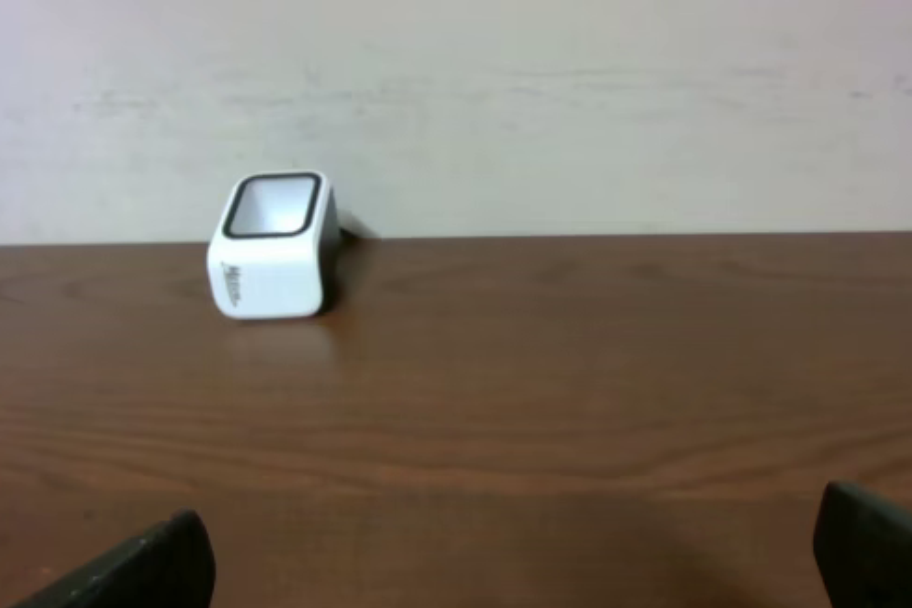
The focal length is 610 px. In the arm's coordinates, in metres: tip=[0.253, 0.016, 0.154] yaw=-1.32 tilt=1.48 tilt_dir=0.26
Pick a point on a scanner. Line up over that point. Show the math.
Scanner: pixel (274, 246)
Going straight down, the gripper lands: below the image
Error right in the image ≈ -0.175 m
Error up in the image ≈ 0.363 m
Image right, in the arm's axes = (cos(yaw), sin(yaw)) = (cos(-1.32), sin(-1.32)) = (0.248, -0.969)
Image up, in the arm's axes = (-sin(yaw), cos(yaw)) = (0.969, 0.248)
Move = error right * image right + error up * image up = -0.175 * (0.248, -0.969) + 0.363 * (0.969, 0.248) = (0.308, 0.260) m
Goal = tip + move = (0.253, 0.016) + (0.308, 0.260) = (0.561, 0.276) m
Distance to move = sqrt(0.308^2 + 0.260^2) = 0.403 m
Lined up before the move (within 0.02 m)? 0.403 >= 0.02, so no
